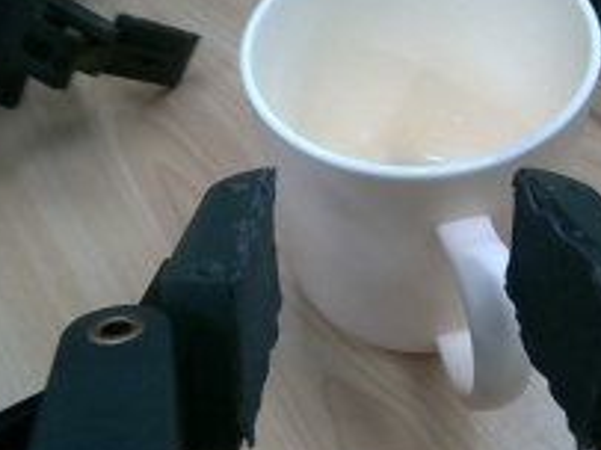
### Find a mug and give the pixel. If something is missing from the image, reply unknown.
(413, 105)

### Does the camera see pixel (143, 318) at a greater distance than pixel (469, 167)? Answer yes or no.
No.

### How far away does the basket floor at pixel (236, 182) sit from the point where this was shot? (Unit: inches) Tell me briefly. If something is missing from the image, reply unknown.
unknown

